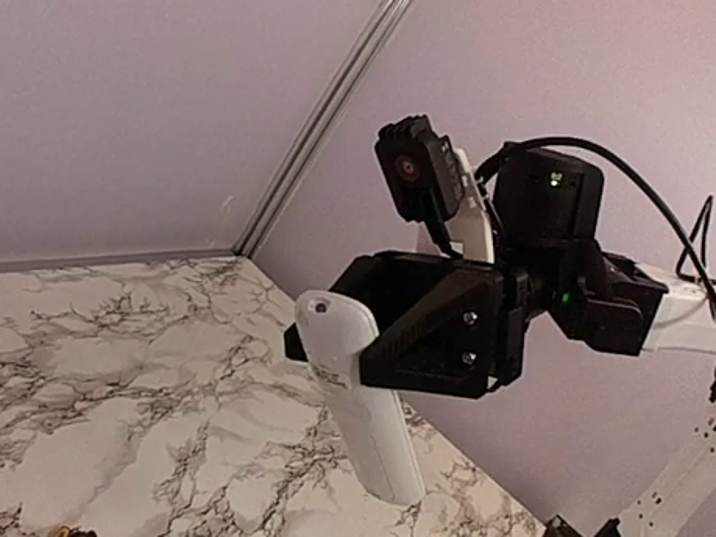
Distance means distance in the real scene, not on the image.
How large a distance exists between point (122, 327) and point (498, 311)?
0.462m

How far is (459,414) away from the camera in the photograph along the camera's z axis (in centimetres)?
82.4

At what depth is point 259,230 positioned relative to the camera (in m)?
0.959

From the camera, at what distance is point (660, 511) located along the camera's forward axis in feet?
1.521

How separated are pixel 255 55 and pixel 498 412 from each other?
25.58 inches

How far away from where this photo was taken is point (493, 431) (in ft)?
2.639

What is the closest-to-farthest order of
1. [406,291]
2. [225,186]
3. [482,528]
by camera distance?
1. [406,291]
2. [482,528]
3. [225,186]

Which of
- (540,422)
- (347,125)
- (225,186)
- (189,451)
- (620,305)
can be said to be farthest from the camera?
(347,125)

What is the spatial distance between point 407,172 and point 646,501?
0.472 metres

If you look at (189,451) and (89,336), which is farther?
(89,336)

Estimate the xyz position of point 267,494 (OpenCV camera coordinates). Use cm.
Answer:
(-8.7, 22.2, 48.1)

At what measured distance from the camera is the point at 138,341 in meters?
0.558

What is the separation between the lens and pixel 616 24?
2.268 feet

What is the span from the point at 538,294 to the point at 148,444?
1.190 ft

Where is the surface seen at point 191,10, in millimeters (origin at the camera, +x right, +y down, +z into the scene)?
(-191, -308, 551)

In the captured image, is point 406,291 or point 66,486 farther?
point 66,486

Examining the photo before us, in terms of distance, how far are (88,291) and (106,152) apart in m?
0.172

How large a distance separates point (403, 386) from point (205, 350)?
44.2 cm

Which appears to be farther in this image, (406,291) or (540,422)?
(540,422)

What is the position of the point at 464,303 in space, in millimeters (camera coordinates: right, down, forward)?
(50, 16, 244)

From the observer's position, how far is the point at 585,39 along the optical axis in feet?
2.345

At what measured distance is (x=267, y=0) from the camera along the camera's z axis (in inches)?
25.02

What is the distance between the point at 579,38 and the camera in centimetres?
71.9
